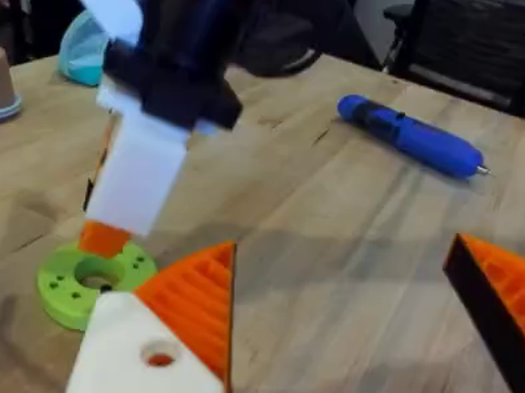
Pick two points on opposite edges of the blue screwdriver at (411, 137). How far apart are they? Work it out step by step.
Actual span ≈ 4.4 cm
Edges: (404, 153), (420, 121)
Span in pixels = sqrt((420 - 404)^2 + (153 - 121)^2) = 36 px
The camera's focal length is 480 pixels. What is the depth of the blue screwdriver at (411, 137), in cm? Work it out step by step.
Depth = focal length * actual span / span in pixels = 480 * 4.4 / 36 = 58.7 cm
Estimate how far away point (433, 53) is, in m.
1.642
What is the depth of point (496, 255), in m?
0.149
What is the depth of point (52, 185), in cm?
47.9
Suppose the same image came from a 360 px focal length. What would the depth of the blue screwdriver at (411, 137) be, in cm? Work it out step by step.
Depth = focal length * actual span / span in pixels = 360 * 4.4 / 36 = 44.0 cm
